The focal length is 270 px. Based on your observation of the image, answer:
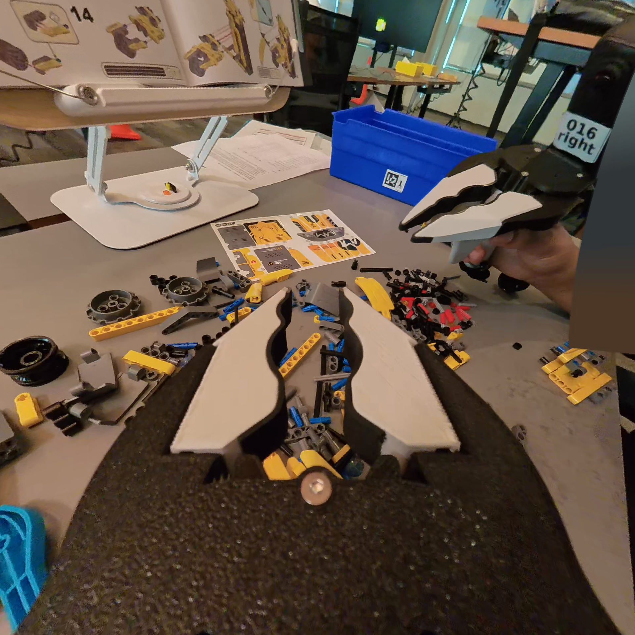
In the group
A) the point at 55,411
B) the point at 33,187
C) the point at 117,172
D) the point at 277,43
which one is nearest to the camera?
the point at 55,411

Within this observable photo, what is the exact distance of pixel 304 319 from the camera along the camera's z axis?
10.71 inches

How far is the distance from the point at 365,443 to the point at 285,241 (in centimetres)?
32.4

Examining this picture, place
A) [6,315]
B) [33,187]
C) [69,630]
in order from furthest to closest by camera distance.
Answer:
[33,187], [6,315], [69,630]

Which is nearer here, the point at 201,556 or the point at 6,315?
the point at 201,556

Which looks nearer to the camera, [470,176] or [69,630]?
[69,630]

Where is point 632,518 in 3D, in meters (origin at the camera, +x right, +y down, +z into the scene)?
(0.239, 0.152, 0.202)

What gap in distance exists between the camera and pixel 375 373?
8.3 centimetres

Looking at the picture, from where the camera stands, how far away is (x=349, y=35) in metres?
1.65

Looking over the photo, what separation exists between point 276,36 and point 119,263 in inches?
12.47

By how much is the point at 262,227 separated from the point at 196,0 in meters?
0.21

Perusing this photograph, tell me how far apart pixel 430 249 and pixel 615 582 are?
0.36 m

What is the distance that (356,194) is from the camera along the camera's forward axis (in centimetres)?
50.7

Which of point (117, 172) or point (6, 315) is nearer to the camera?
point (6, 315)

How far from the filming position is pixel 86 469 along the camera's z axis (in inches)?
6.35

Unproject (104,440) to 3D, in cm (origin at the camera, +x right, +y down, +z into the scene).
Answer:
(-13.7, 8.0, 17.2)

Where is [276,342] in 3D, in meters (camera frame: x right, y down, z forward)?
(-0.015, 0.009, 0.099)

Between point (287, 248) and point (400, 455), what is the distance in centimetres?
32.0

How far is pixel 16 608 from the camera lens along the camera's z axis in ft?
0.38

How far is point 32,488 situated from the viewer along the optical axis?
0.15 metres

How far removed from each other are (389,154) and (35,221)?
51.0 cm

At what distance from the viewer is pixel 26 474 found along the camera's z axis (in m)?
0.15

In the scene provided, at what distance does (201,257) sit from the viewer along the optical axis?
12.22 inches
